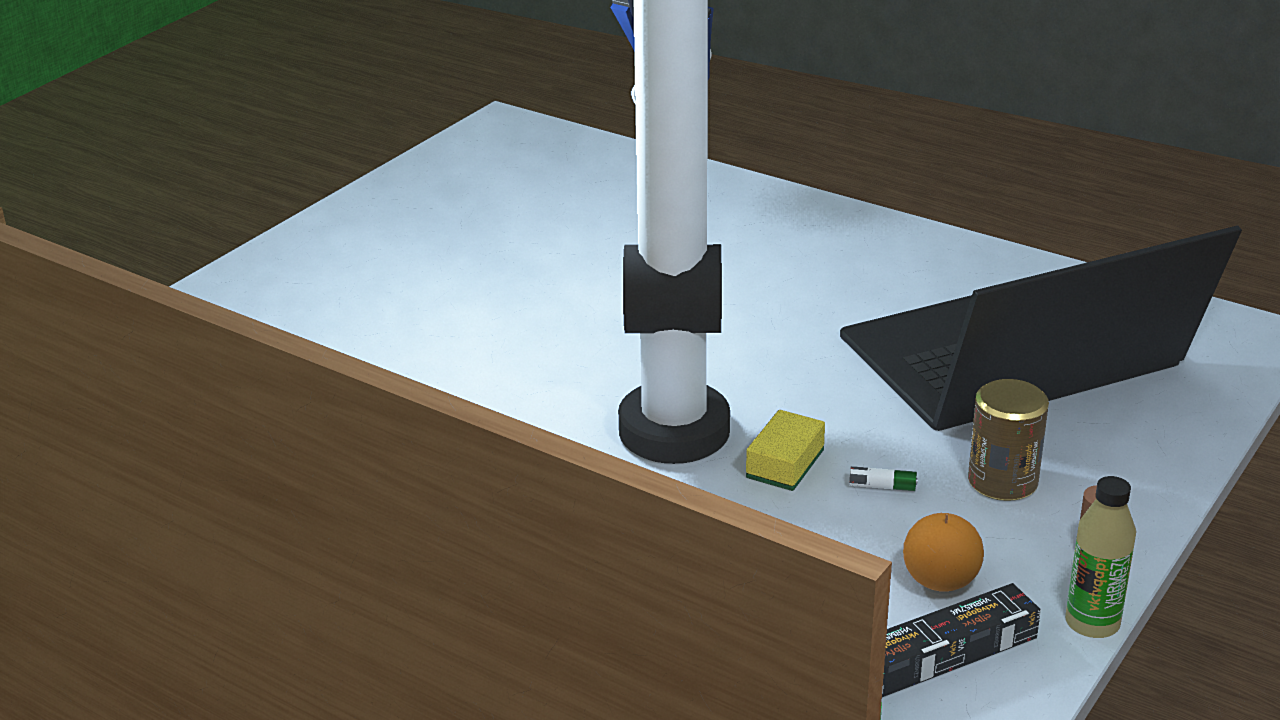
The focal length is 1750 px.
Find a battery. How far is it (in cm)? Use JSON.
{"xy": [883, 478], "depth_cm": 184.5}
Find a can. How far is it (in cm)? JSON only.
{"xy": [1007, 439], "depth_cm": 179.0}
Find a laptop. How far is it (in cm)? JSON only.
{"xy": [1049, 328], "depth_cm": 188.6}
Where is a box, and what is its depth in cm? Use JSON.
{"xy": [958, 636], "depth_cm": 160.4}
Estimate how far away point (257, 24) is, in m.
5.365
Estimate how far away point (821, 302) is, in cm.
218.8
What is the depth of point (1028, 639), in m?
1.649
